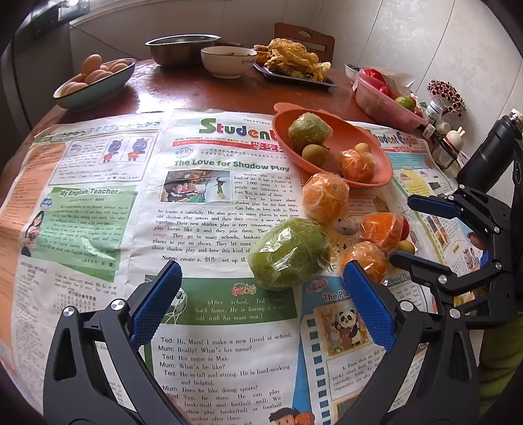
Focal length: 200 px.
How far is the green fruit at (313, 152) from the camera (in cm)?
20.8
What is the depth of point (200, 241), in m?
0.141
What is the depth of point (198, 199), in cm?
16.1
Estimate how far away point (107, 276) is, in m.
0.108
